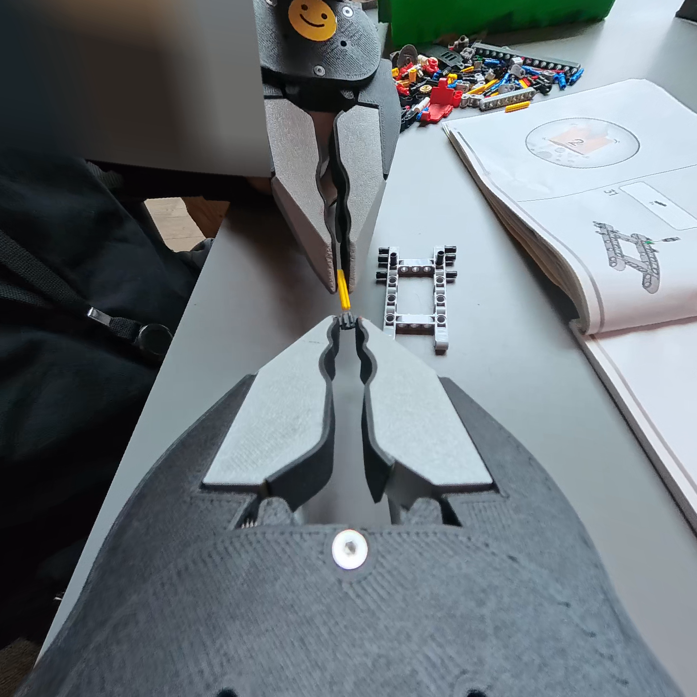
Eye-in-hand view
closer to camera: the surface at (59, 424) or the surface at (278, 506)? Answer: the surface at (278, 506)
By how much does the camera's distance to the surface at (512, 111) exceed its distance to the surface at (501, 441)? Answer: approx. 0.221 m
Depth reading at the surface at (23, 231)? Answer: approx. 0.182 m
